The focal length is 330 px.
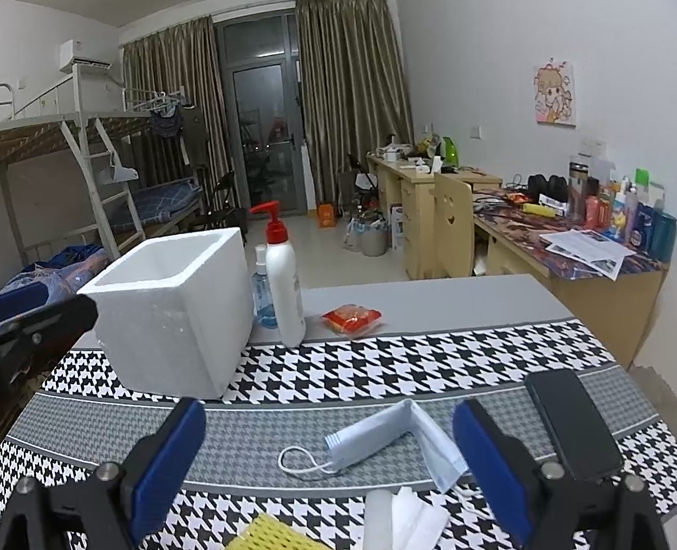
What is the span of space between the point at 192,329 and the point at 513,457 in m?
0.317

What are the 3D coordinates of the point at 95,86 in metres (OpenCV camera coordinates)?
(-2.641, -2.206, 2.502)

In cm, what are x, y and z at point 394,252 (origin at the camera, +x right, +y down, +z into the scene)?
(47.1, -18.9, 276.2)

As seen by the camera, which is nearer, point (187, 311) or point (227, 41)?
point (187, 311)

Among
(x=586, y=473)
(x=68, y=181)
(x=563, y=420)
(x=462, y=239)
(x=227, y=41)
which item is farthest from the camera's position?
(x=227, y=41)

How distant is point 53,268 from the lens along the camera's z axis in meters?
1.543

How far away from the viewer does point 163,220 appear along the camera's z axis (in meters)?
2.829

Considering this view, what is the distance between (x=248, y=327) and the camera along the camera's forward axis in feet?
1.558

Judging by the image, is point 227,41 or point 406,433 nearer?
point 406,433

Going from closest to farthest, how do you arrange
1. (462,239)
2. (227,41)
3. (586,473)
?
(586,473) → (462,239) → (227,41)

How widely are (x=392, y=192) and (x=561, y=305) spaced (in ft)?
7.468

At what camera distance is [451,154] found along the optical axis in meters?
2.417

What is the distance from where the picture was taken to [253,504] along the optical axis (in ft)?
0.782

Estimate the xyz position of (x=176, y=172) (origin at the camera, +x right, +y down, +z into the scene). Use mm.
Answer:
(-1925, -1289, 3555)

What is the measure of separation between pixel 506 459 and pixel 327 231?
3.394m

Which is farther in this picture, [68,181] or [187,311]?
[68,181]

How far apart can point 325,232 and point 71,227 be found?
2.562m

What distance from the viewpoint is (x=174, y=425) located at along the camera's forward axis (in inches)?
3.40

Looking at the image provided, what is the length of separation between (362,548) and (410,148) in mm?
3091

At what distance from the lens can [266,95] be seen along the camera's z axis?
3500 mm

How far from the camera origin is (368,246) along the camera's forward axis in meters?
2.675

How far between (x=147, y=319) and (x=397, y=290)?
1.350ft

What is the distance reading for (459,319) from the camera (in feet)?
1.598
